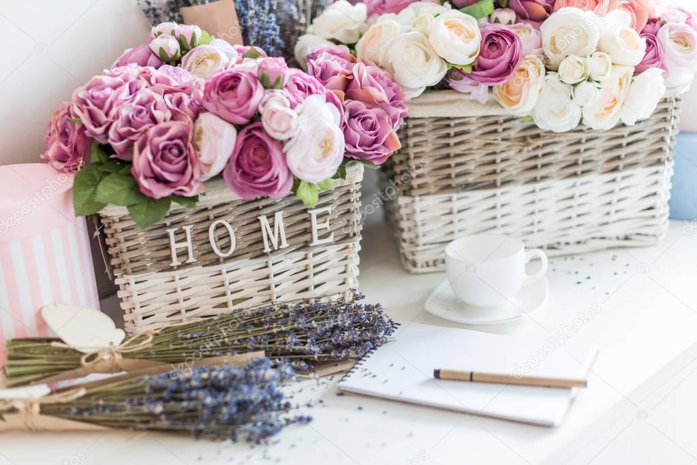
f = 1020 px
the wicker basket located at (x=525, y=180) vs the open notebook located at (x=471, y=354) closest: The open notebook.
the white saucer located at (x=486, y=316) depth (from camera): 41.2 inches.
the wooden pen located at (x=507, y=379) depth (from camera): 36.0 inches.
camera-to-point at (x=255, y=328) distance: 38.4 inches.
range to the dried lavender bunch located at (x=234, y=338): 37.9 inches.
the point at (x=308, y=242) range from camera: 41.1 inches.
depth to the point at (x=24, y=18): 41.0 inches.
measured depth of the point at (x=172, y=312): 40.0 inches.
